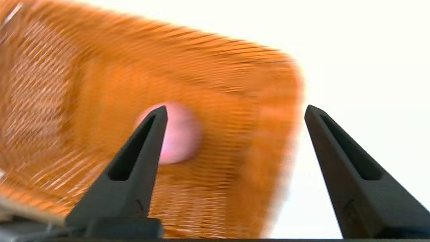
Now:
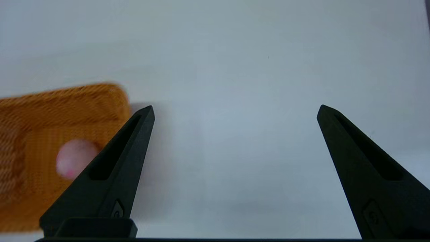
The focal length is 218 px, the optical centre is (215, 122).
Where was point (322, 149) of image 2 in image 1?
out of view
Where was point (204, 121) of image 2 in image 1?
hidden
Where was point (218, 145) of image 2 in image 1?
hidden
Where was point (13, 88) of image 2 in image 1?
out of view
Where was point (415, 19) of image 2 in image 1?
out of view
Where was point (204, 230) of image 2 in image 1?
out of view
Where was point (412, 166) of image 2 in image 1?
out of view
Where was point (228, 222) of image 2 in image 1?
out of view
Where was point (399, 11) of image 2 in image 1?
out of view
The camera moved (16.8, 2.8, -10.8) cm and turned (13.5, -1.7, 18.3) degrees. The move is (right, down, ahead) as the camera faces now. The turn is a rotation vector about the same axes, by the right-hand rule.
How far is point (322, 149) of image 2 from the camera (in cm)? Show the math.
Same point in image 1: out of view, so can't triangulate
Depth ≈ 32.8 cm
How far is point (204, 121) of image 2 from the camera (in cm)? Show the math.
Same point in image 1: hidden, so can't triangulate
Depth ≈ 36.5 cm
